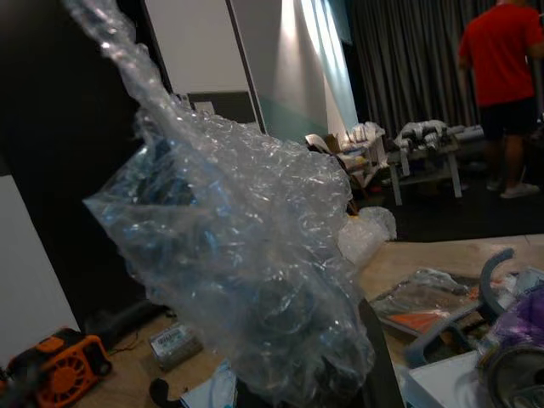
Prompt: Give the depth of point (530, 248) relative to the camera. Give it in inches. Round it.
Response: 19

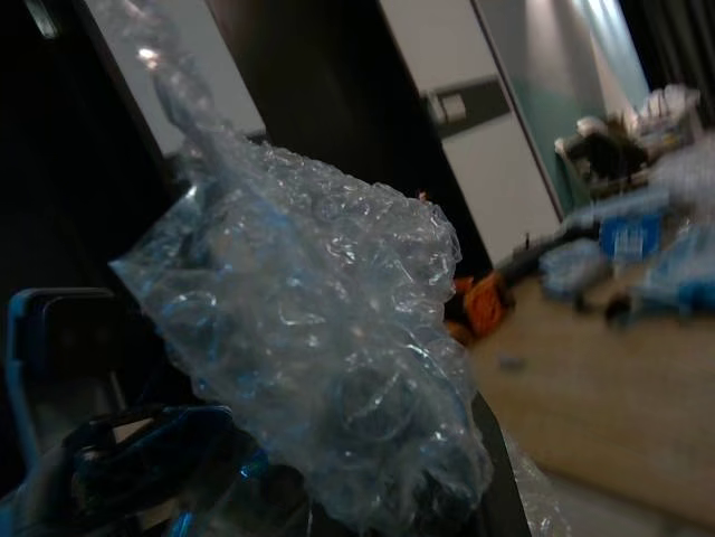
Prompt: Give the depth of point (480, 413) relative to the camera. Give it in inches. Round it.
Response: 4

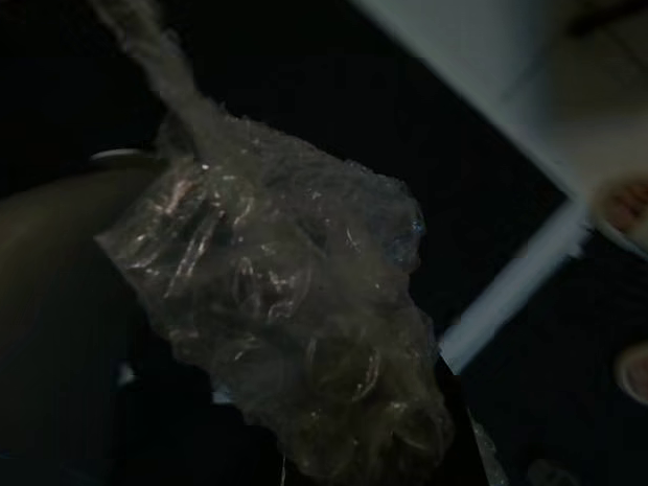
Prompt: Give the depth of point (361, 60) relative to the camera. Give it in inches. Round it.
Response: 24

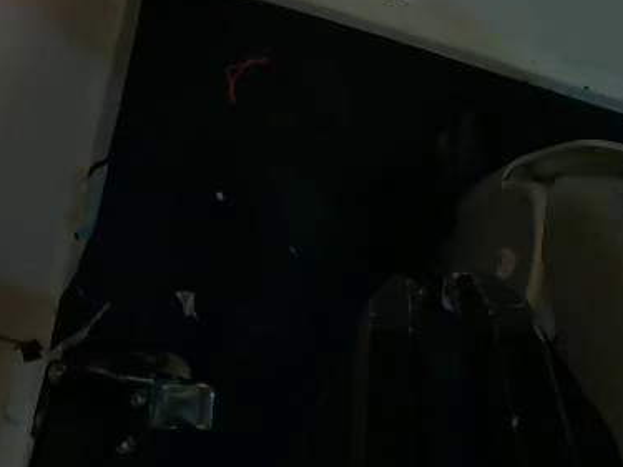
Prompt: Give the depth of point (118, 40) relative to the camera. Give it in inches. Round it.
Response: 24

